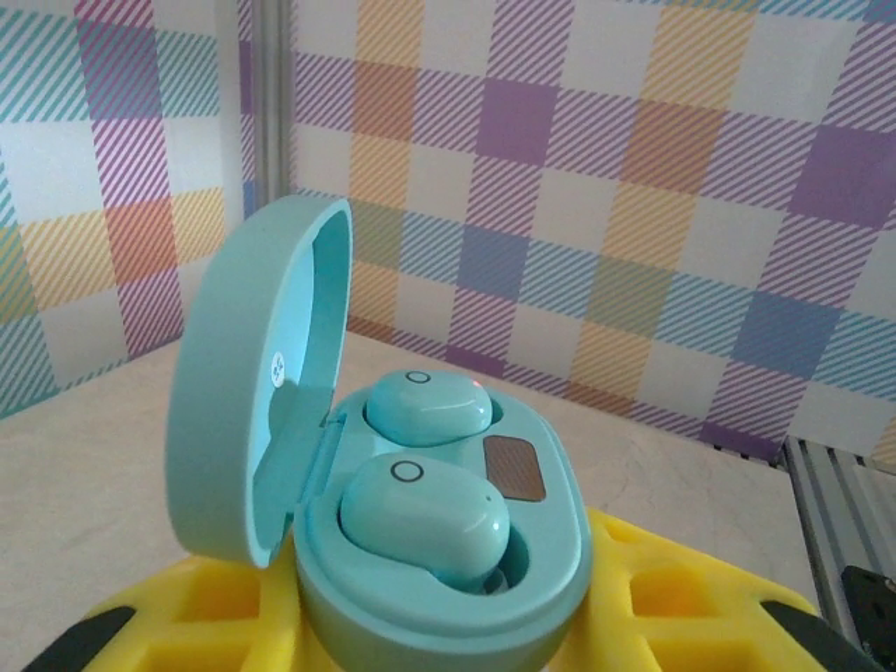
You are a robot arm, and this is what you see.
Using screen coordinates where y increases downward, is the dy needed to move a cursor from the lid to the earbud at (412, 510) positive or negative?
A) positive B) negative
A
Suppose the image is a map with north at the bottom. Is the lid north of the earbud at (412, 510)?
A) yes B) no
B
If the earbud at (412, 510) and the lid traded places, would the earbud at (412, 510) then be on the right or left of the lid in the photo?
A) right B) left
B
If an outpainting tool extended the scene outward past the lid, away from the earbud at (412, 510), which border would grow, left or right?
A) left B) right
A
